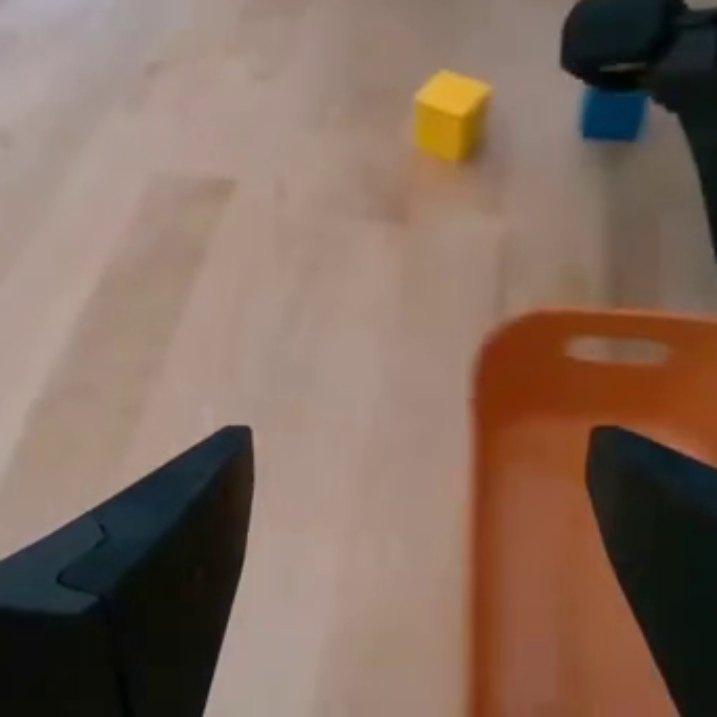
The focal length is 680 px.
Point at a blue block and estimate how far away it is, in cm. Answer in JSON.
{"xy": [611, 110], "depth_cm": 35.9}
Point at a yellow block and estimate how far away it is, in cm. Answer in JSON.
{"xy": [447, 101], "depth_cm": 35.2}
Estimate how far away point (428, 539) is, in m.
0.247
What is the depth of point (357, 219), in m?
0.345
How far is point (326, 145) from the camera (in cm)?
37.9
